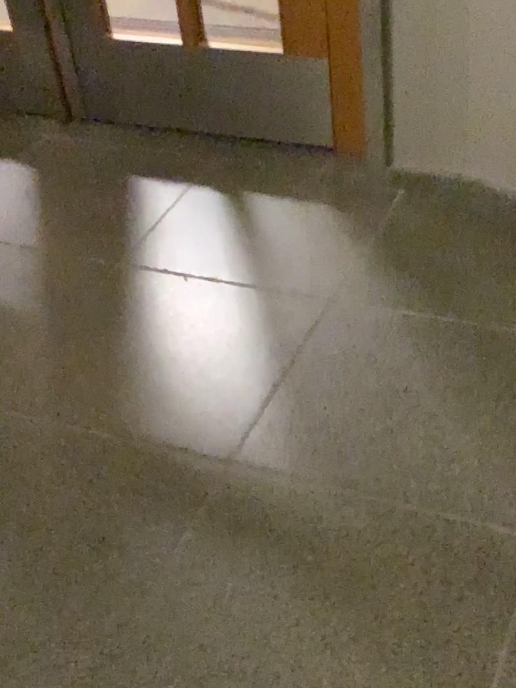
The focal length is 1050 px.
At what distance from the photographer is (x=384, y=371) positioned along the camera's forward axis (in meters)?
2.64

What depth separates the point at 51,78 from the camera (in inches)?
153

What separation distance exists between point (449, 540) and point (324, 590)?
0.29 meters

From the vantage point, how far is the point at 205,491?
2.39 m

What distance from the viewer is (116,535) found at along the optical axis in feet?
7.58

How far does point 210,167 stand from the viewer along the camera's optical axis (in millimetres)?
3573

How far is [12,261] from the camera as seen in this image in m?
3.24

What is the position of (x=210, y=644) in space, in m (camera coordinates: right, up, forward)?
(-0.09, -0.59, 2.05)

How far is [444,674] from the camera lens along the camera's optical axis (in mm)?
1931

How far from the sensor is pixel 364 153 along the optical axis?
11.0 ft

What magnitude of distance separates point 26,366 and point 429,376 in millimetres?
1065

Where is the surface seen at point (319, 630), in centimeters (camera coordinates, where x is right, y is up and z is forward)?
(12, -56, 205)

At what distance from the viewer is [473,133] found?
314 cm

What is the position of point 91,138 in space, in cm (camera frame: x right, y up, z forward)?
(-60, 74, 386)
